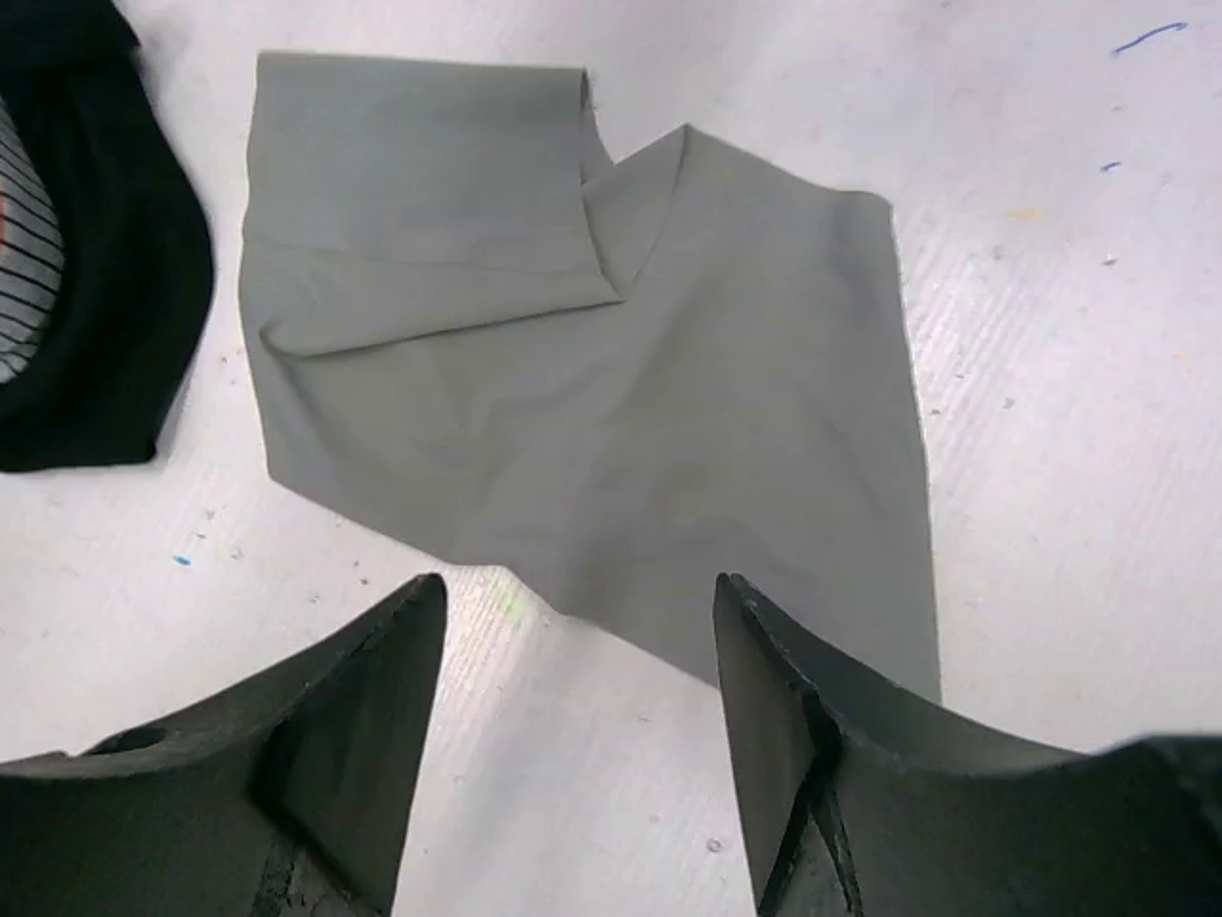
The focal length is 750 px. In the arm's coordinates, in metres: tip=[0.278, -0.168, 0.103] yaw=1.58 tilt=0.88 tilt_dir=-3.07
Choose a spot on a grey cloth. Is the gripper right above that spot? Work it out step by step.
Grey cloth: pixel (621, 383)
Where the gripper would land: (614, 548)
Offset right in the image: about 0.002 m
Offset up in the image: about 0.055 m
Image right, in the arm's axes = (cos(yaw), sin(yaw)) = (cos(1.58), sin(1.58)) = (-0.009, 1.000)
Image up, in the arm's axes = (-sin(yaw), cos(yaw)) = (-1.000, -0.009)
Move = offset right * image right + offset up * image up = 0.002 * (-0.009, 1.000) + 0.055 * (-1.000, -0.009) = (-0.055, 0.002) m
Goal = tip + move = (0.278, -0.168) + (-0.055, 0.002) = (0.223, -0.166) m
Distance to move = sqrt((-0.055)^2 + 0.002^2) = 0.055 m
Lined up (within 0.02 m)? 0.055 >= 0.02, so no
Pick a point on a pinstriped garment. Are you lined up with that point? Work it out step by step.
Pinstriped garment: pixel (31, 247)
Where the gripper would land: (614, 548)
Offset right in the image: about -0.169 m
Offset up in the image: about 0.089 m
Image right, in the arm's axes = (cos(yaw), sin(yaw)) = (cos(1.58), sin(1.58)) = (-0.009, 1.000)
Image up, in the arm's axes = (-sin(yaw), cos(yaw)) = (-1.000, -0.009)
Move = offset right * image right + offset up * image up = -0.169 * (-0.009, 1.000) + 0.089 * (-1.000, -0.009) = (-0.087, -0.170) m
Goal = tip + move = (0.278, -0.168) + (-0.087, -0.170) = (0.191, -0.338) m
Distance to move = sqrt((-0.087)^2 + (-0.170)^2) = 0.191 m
Lined up (within 0.02 m)? 0.191 >= 0.02, so no
